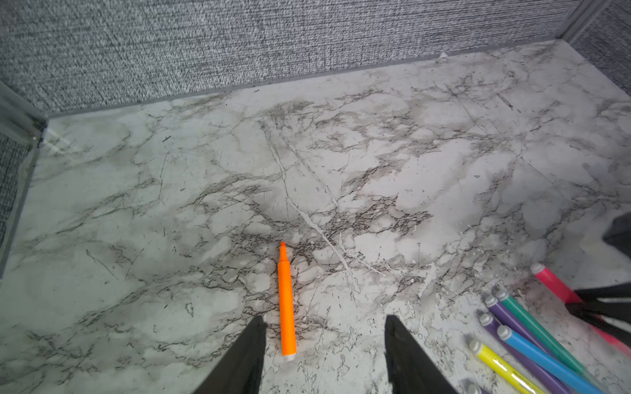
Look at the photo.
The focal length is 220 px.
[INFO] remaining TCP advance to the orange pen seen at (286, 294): 12 centimeters
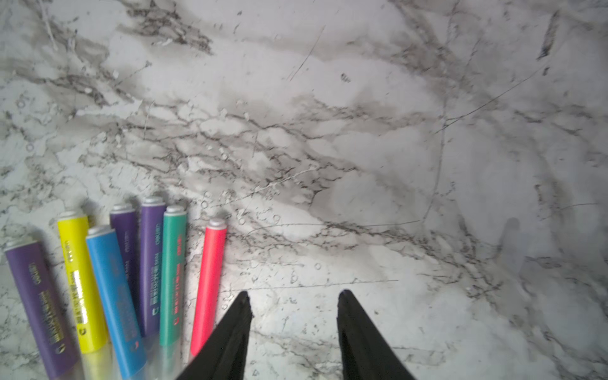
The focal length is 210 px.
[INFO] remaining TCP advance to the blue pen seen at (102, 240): 5 centimeters
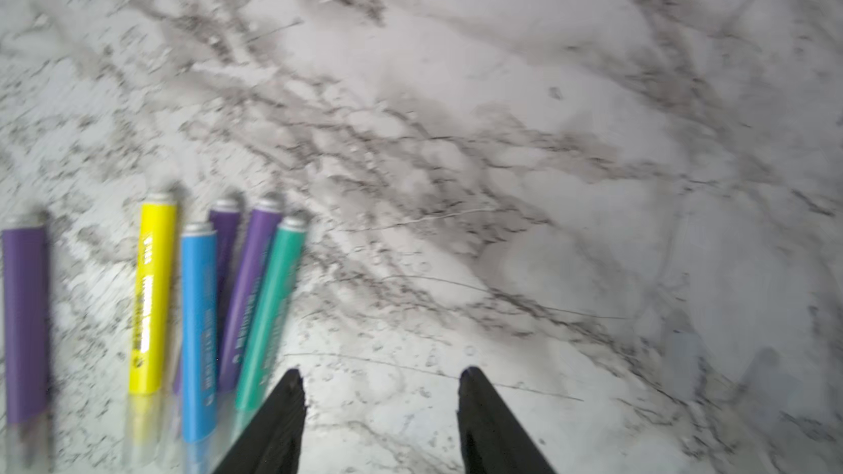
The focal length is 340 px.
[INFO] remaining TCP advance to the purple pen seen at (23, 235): 9 centimeters
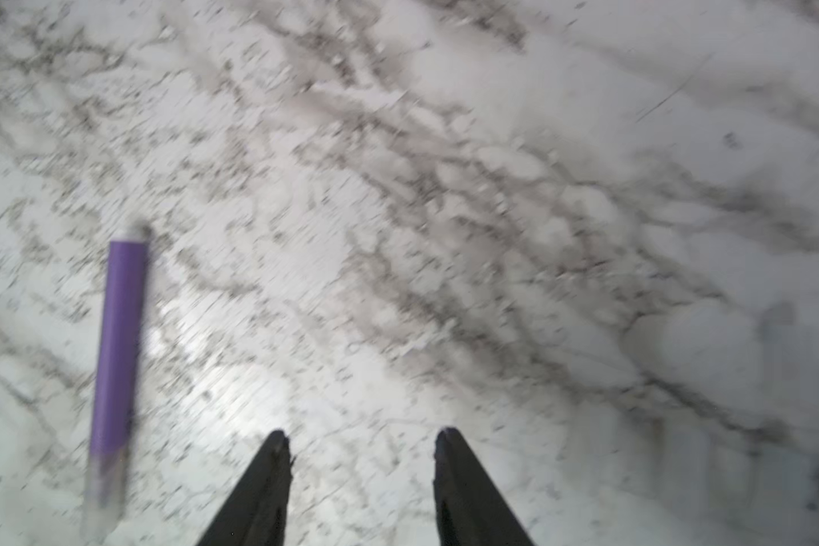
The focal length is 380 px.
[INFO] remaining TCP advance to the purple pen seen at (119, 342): 8 centimeters
